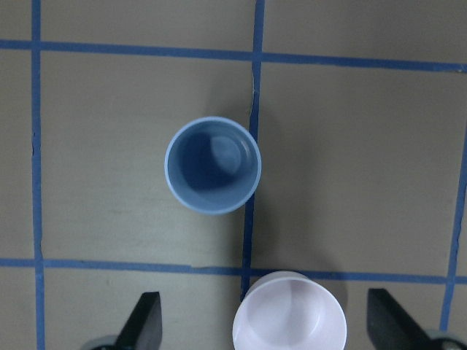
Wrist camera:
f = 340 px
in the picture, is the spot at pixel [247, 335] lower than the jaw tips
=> Yes
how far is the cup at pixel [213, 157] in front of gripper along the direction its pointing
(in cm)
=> Roughly 23 cm
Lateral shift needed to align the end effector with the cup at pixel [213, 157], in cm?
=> 4 cm to the left
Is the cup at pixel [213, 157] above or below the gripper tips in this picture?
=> Above
